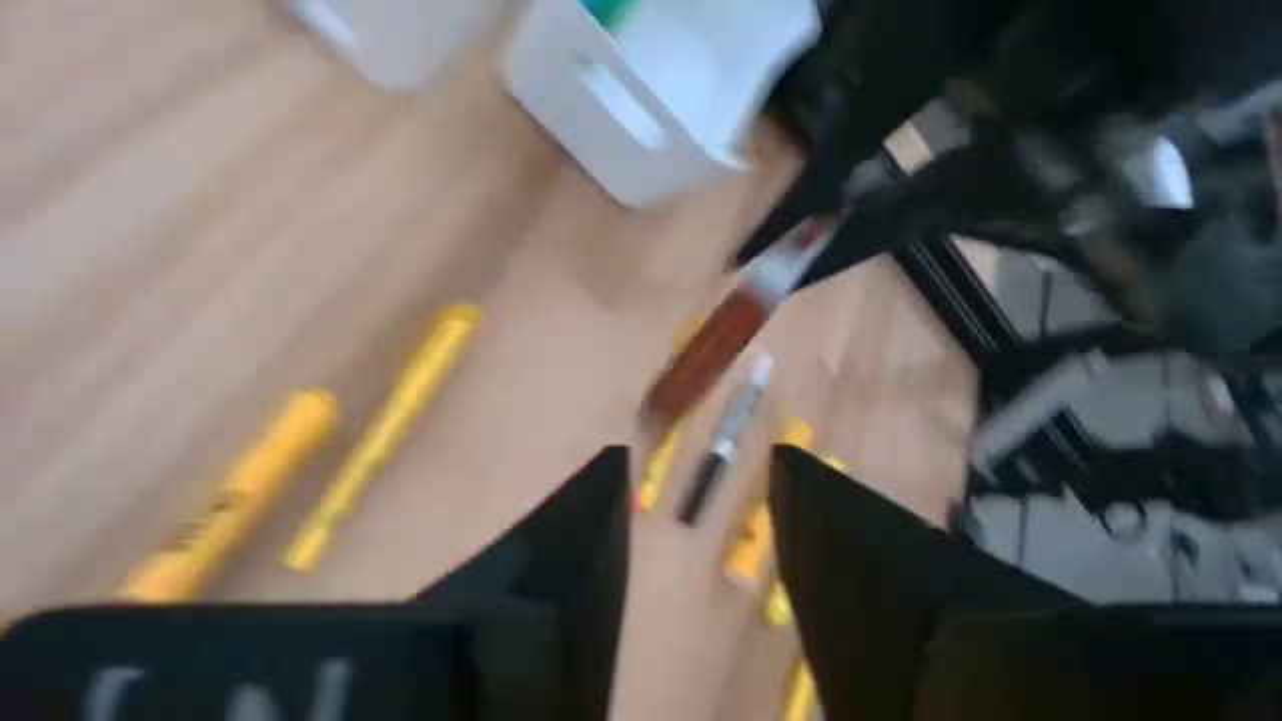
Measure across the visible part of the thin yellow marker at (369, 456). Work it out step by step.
Real size ≈ 13.3 cm
Edges: (295, 568), (471, 305)
Size in pixels = √((471 − 295)² + (568 − 305)²) = 316 px
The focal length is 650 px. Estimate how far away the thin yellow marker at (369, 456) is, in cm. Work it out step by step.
Depth = focal length × real size / size in pixels = 650 × 13.3 / 316 = 27.4 cm
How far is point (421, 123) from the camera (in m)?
0.324
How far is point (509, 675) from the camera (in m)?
0.044
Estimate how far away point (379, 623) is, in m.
0.036
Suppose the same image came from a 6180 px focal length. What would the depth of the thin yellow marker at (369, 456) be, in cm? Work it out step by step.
Depth = focal length × real size / size in pixels = 6180 × 13.3 / 316 = 260.1 cm
